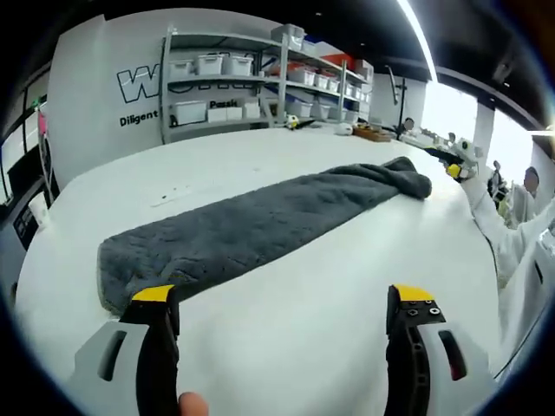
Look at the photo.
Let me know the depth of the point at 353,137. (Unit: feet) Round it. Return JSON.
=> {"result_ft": 4}
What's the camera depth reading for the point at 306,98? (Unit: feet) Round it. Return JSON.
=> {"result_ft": 11}
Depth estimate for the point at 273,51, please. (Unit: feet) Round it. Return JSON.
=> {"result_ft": 7}
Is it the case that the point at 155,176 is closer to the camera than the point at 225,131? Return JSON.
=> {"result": true}
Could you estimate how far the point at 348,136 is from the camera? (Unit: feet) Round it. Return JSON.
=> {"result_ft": 4}
